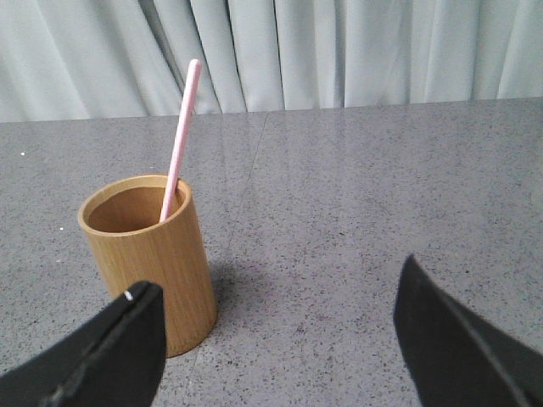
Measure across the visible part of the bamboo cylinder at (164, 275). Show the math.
Actual size ~ 14.9 cm
Edges: (123, 180), (195, 345)
Apparent size = sqrt((195 - 123)**2 + (345 - 180)**2) = 180 px
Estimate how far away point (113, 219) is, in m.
0.34
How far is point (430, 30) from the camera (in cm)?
67.5
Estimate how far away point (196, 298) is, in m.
0.33
